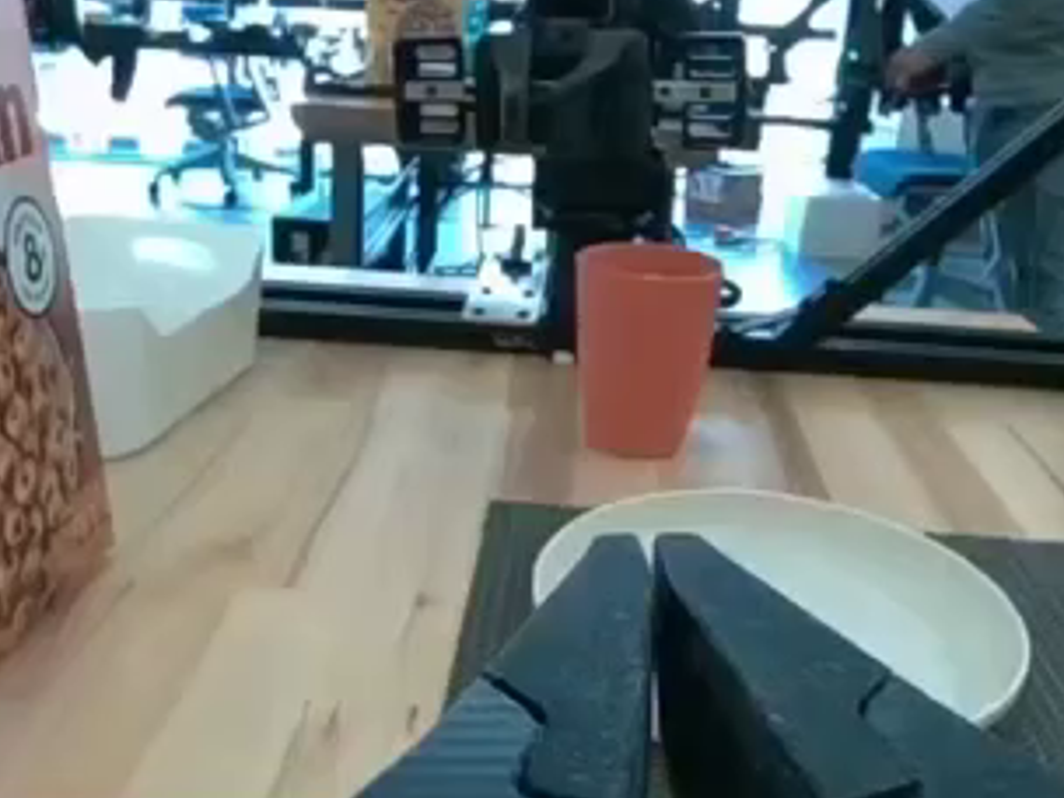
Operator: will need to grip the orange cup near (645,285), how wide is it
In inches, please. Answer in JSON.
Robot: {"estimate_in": 2.7}
